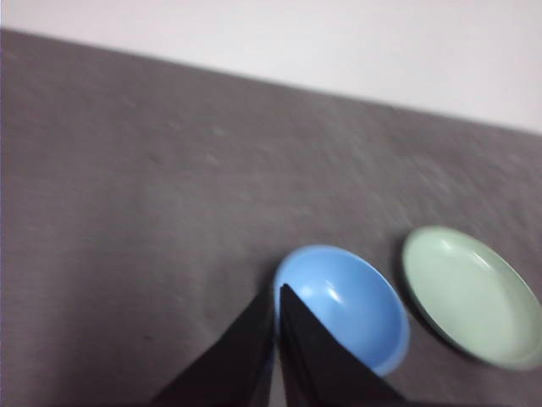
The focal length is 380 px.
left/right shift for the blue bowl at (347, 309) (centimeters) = right: 7.5
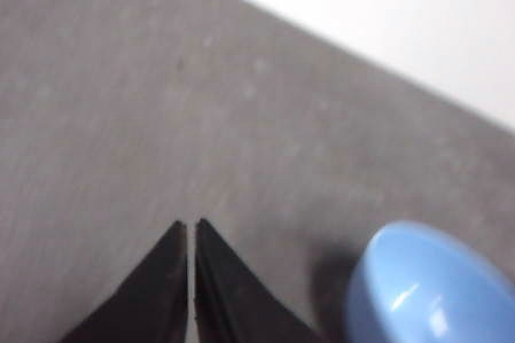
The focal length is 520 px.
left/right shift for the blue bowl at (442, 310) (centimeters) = right: 16.1
